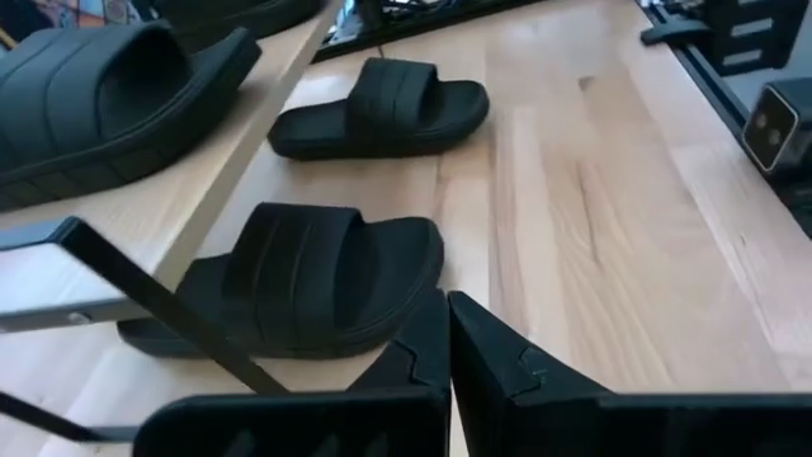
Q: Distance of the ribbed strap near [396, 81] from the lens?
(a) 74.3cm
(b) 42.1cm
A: b
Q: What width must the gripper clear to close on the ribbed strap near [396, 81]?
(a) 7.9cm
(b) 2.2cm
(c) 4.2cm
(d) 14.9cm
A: a
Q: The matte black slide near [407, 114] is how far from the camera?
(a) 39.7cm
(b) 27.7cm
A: a
